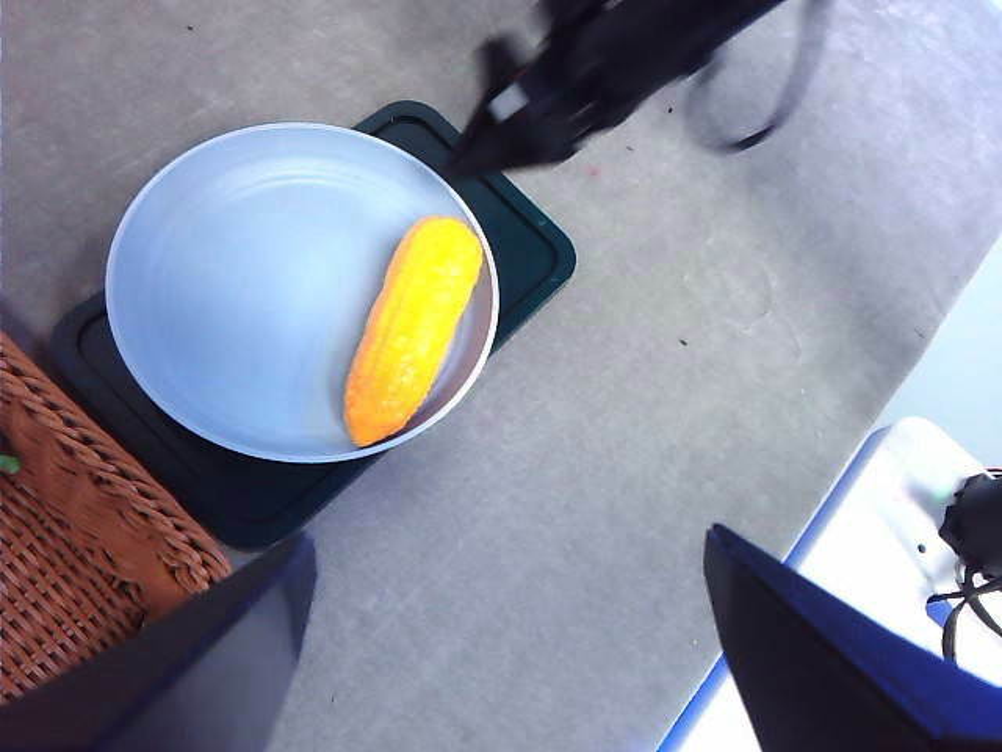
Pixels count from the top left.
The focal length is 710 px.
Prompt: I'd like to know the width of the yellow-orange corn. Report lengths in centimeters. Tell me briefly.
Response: Probably around 4.6 centimeters.

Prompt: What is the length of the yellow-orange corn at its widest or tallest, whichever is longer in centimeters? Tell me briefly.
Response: It measures roughly 13.3 centimeters.

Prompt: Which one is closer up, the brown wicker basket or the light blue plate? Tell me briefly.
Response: The brown wicker basket, by the look of it.

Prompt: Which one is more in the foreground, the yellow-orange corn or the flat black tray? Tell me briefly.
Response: The yellow-orange corn is closer to the camera.

